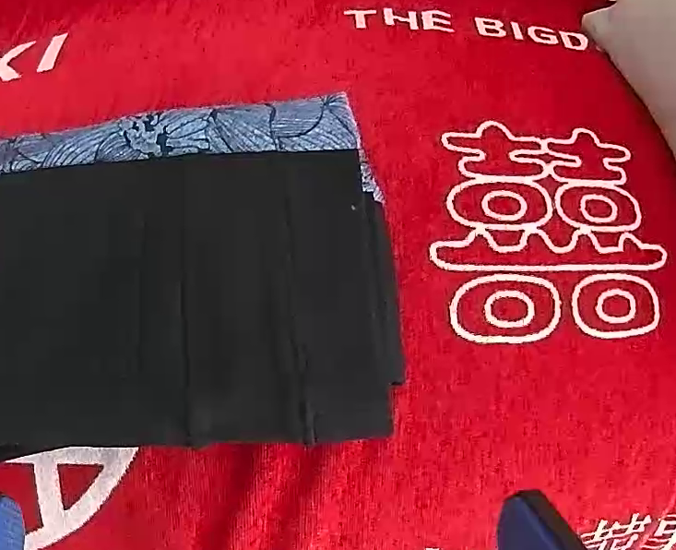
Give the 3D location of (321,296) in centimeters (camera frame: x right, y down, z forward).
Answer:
(-0.8, 1.1, 28.7)

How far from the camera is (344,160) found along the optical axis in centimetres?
30.9

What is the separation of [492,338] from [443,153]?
0.138 metres

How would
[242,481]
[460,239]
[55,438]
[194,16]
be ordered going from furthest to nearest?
[194,16] > [460,239] > [242,481] > [55,438]

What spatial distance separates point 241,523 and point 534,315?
228 millimetres

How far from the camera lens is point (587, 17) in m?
0.490

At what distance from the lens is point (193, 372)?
26.5 cm

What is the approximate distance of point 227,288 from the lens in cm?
28.2

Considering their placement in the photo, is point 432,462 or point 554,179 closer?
point 432,462

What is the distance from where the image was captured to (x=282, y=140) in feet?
1.011

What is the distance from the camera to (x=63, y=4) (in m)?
0.440

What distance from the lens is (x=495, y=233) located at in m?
0.379

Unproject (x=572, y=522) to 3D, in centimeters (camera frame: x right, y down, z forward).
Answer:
(16.6, 16.3, 33.8)

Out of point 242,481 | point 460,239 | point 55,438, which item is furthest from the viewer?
point 460,239

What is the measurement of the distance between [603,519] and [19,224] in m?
0.426

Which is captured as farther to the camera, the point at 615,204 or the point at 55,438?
the point at 615,204

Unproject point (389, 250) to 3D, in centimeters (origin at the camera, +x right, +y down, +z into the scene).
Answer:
(3.0, -1.4, 32.9)

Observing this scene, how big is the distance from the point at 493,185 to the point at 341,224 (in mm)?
147

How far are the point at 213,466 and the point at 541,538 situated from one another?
0.820ft

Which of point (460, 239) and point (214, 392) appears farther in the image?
point (460, 239)

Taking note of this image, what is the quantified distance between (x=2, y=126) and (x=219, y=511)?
35.7 centimetres

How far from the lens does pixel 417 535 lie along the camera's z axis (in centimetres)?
32.4

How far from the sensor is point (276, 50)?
0.437 m
